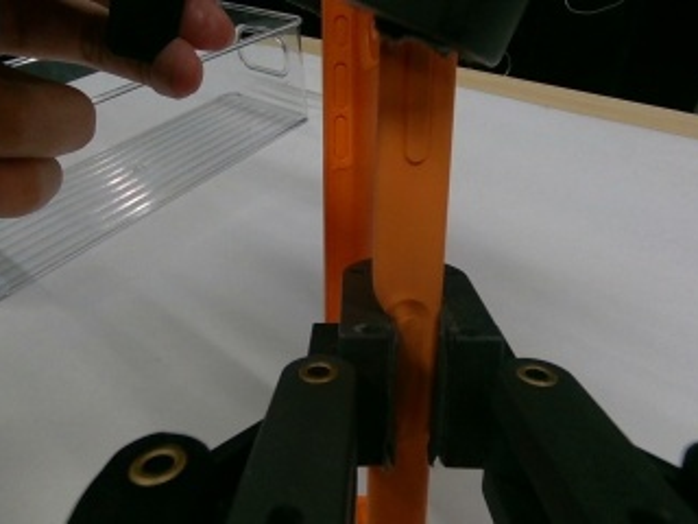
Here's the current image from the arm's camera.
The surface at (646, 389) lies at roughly 0.182 meters from the camera.
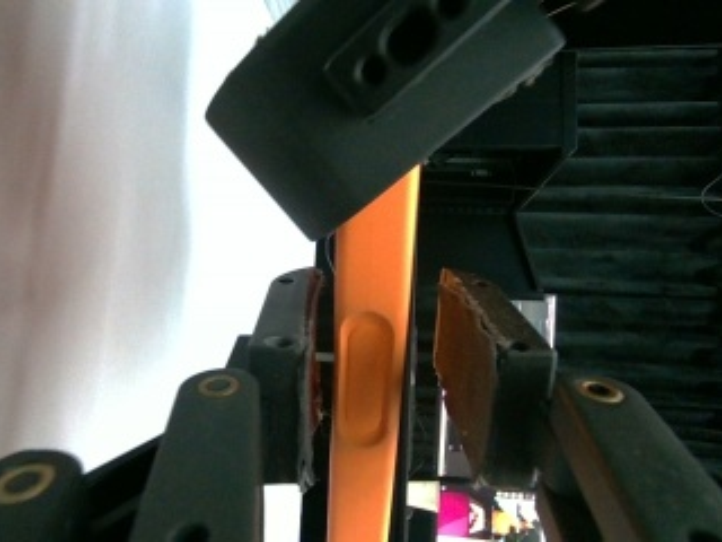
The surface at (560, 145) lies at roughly 1.310 meters from the camera.
